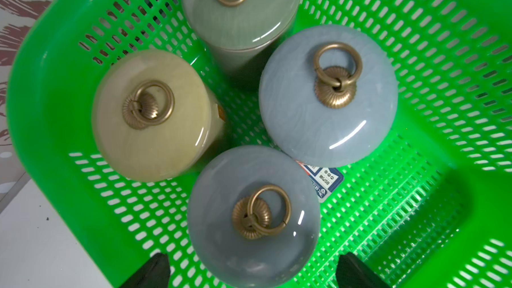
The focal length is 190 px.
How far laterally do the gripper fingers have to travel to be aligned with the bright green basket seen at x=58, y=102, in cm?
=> 13.9 cm to the left
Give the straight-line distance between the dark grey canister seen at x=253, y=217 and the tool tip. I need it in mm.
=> 19 mm
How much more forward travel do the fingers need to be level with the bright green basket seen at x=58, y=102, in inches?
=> 2.9 in
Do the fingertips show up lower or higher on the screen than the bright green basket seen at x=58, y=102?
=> lower
